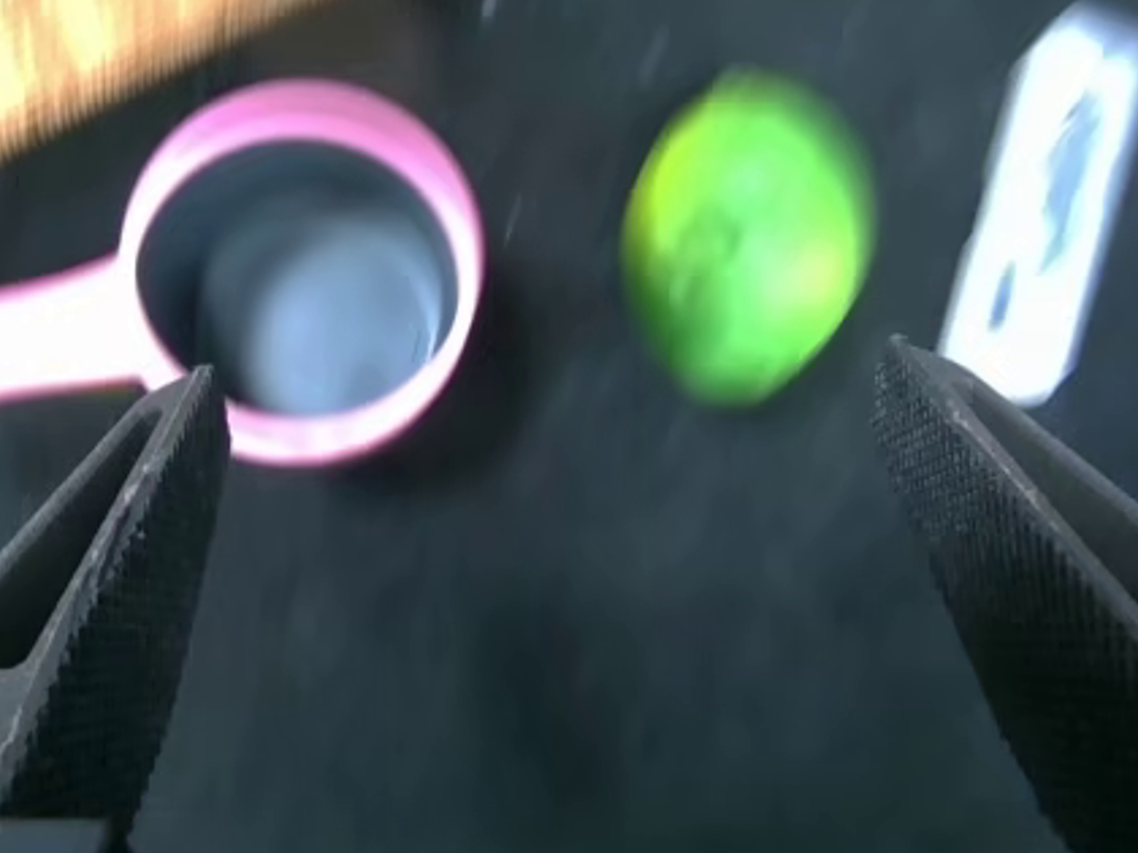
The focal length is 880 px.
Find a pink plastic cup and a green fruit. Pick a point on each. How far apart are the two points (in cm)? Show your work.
Pink plastic cup: at (307, 171), depth ≈ 25.3 cm
Green fruit: at (751, 204), depth ≈ 22.4 cm
Offset across the image ≈ 12.1 cm
Depth offset = 25.3 − 22.4 = 2.9 cm
Distance = √(offset across the image² + depth offset²) = √(12.1² + 2.9²) = 12.4 cm
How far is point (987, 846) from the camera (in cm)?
26.8
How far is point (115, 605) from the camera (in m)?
0.087
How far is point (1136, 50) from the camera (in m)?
0.308
